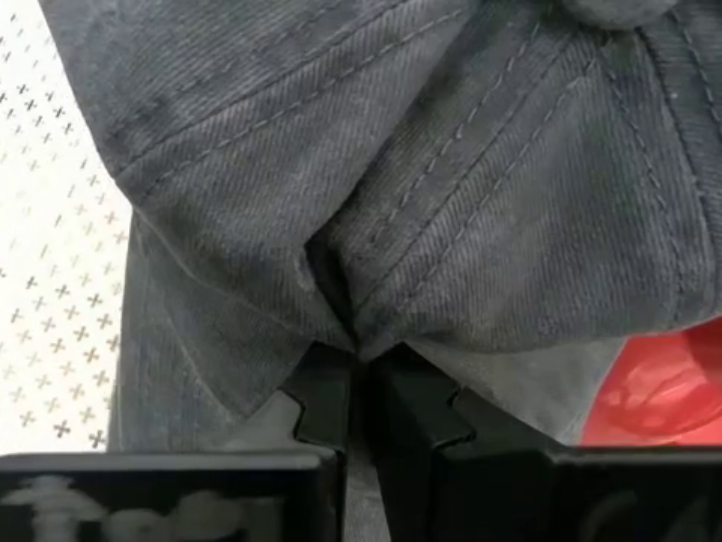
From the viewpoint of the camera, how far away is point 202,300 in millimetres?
98

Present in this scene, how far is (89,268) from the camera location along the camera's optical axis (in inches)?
8.84

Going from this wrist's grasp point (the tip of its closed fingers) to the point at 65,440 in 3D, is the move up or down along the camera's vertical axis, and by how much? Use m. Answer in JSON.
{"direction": "down", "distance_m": 0.057}

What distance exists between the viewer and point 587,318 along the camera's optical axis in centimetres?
9.1

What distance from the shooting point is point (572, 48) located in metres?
0.086

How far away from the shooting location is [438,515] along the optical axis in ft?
0.209

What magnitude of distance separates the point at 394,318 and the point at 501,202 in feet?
0.089

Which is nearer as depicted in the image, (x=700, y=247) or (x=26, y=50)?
(x=700, y=247)

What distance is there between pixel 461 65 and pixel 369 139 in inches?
0.83

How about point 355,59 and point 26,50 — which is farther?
point 26,50

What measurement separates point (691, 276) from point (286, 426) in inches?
2.86

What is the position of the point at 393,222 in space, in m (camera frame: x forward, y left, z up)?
(0.086, -0.005, 0.008)

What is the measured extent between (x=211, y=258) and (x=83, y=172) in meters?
0.194

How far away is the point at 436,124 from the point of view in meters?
0.086

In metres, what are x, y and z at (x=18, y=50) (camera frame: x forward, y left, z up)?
(0.251, 0.188, 0.121)

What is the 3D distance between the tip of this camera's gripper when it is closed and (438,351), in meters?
0.021

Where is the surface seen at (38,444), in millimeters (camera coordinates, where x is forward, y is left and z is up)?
(205, 144, -78)

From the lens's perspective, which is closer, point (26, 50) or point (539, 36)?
point (539, 36)

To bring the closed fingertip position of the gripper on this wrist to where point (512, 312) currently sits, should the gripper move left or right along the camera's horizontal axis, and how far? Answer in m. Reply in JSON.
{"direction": "right", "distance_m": 0.026}

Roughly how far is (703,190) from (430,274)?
4.7 cm

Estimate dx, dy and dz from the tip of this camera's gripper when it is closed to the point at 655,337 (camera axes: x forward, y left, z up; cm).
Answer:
(8.4, -10.9, -0.7)

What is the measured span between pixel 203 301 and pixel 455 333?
5.0 centimetres

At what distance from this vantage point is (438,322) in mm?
87

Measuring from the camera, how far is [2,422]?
20.6cm

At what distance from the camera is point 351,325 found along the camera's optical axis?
0.300 ft
